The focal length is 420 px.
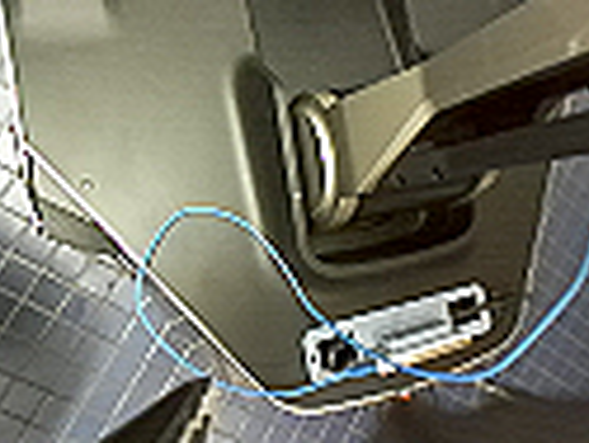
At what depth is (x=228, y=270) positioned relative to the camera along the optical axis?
1.273 feet

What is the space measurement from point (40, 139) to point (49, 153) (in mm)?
15

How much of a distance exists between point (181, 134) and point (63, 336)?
1.336 ft

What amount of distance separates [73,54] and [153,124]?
0.302 ft

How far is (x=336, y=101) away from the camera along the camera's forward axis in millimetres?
352

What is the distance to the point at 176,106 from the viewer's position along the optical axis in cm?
38.8

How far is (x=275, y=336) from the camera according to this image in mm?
396

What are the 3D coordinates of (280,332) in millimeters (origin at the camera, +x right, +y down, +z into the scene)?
(-14, 105, 399)

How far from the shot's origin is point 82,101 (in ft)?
1.187

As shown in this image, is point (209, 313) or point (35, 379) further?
point (35, 379)

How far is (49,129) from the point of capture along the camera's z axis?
1.150ft

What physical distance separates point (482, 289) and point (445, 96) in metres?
0.302

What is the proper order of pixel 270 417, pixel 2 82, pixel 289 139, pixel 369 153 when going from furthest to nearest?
pixel 270 417 → pixel 2 82 → pixel 289 139 → pixel 369 153

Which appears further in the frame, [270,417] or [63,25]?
[270,417]

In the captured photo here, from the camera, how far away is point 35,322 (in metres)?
0.581

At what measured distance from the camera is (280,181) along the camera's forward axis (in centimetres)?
39.2

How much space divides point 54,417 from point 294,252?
1.587ft

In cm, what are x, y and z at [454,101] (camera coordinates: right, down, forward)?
(9.2, -6.9, 25.4)

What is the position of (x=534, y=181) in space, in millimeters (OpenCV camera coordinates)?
(287, -48, 530)

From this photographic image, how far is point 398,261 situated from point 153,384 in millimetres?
453

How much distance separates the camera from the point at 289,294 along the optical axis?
1.335 feet

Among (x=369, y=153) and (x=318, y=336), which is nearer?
(x=369, y=153)

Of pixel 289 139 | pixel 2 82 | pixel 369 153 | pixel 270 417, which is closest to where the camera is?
pixel 369 153
